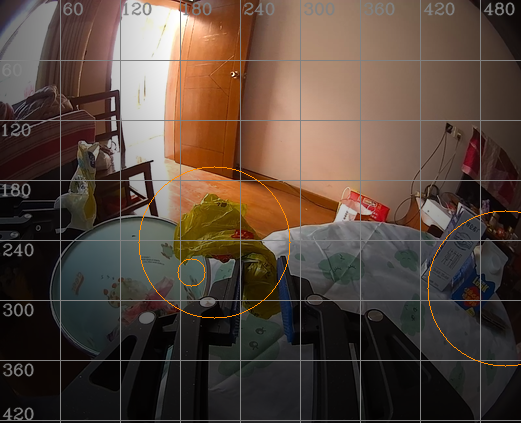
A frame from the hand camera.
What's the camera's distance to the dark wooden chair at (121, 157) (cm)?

96.5 cm

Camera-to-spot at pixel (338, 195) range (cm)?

158.1 cm

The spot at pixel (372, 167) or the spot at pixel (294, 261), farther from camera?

The spot at pixel (372, 167)

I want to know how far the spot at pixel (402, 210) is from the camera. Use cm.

132.5 cm

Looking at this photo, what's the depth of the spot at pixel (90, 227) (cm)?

13.7 cm

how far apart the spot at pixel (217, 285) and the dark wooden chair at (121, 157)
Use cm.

123.8 cm

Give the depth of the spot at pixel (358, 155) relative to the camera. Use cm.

135.6 cm

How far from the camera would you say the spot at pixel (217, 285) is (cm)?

9.4 cm

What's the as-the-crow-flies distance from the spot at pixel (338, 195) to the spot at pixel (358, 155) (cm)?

38.6 cm

